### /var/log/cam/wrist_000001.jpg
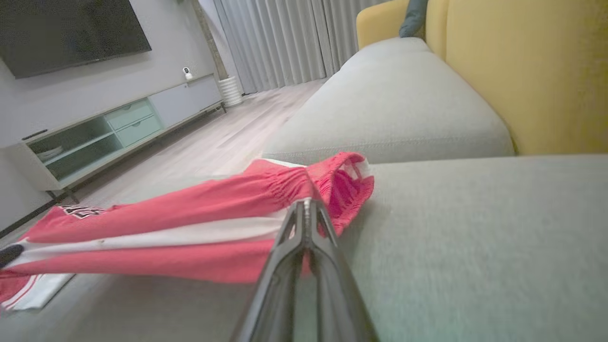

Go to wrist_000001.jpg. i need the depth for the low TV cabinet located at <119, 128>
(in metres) Its depth is about 1.91 m.
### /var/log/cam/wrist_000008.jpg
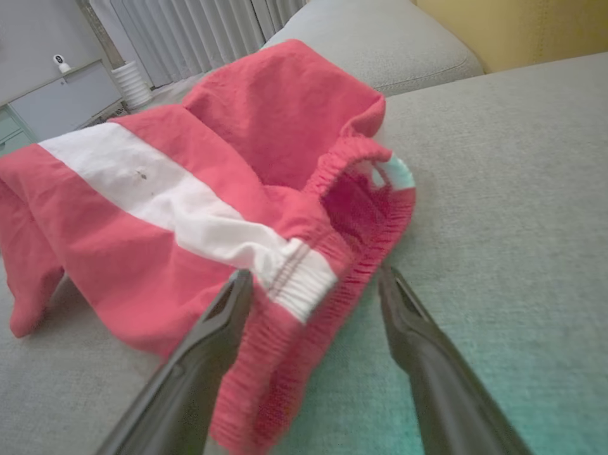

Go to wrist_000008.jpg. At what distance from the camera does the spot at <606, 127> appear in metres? 0.18 m, roughly.
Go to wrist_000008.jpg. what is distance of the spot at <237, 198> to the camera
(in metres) It's about 0.14 m away.
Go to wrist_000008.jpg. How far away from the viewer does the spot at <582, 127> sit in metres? Approximately 0.19 m.
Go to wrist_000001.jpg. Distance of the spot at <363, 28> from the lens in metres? Maybe 2.29 m.
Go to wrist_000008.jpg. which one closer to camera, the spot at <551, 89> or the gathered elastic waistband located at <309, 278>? Should be the gathered elastic waistband located at <309, 278>.
